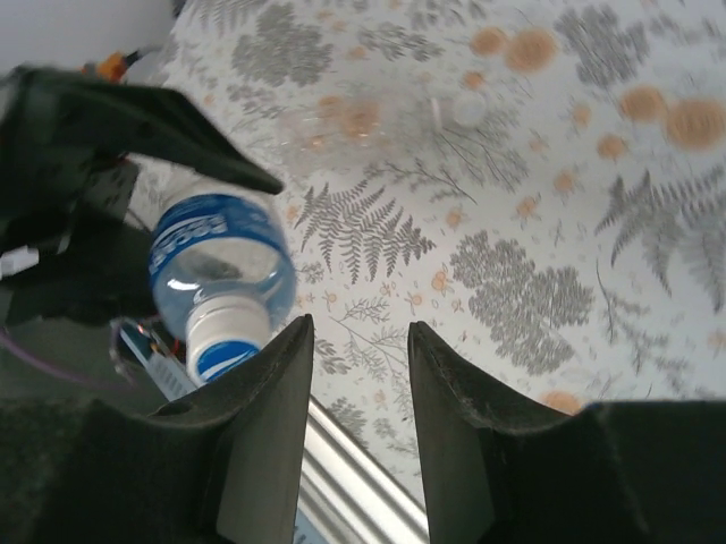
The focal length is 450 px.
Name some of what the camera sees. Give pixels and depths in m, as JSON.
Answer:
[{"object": "cap", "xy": [214, 329], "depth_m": 0.159}]

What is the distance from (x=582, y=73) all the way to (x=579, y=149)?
2.64 inches

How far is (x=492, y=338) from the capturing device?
0.37m

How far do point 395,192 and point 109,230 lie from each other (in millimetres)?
257

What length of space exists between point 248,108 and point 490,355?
0.40 meters

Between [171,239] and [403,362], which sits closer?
[171,239]

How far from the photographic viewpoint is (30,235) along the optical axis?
20.7cm

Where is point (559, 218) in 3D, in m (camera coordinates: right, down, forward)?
(0.159, -0.043, 0.363)

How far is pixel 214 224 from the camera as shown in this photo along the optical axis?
0.621 ft

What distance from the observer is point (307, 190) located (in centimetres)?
48.1

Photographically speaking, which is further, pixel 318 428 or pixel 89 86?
pixel 318 428

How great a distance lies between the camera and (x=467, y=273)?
390 mm

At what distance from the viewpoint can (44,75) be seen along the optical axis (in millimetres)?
154

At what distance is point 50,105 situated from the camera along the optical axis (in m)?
0.16

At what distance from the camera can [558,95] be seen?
378 millimetres

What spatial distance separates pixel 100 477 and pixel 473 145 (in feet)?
1.34

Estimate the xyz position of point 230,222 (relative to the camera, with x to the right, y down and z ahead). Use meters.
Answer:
(-0.058, -0.021, 0.193)

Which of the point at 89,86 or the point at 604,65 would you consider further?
the point at 604,65
